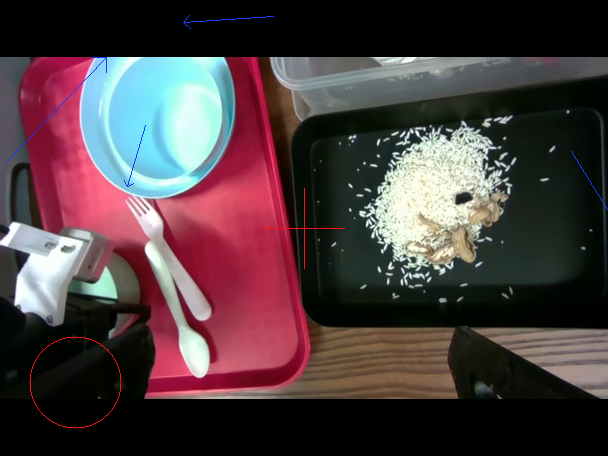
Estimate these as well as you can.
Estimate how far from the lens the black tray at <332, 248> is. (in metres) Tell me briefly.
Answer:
Maybe 0.305 m.
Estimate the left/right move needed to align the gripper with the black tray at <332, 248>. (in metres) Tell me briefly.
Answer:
That's 0.030 m to the right.
